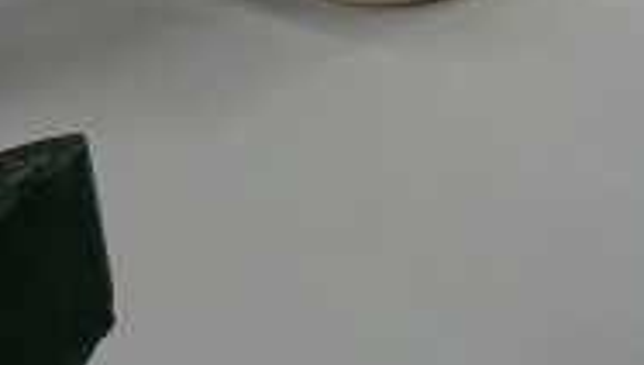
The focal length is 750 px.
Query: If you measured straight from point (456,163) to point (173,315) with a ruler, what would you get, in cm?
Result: 9.5 centimeters
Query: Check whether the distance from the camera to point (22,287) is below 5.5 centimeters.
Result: no
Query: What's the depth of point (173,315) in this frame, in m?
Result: 0.202 meters
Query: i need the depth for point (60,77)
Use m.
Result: 0.334 meters
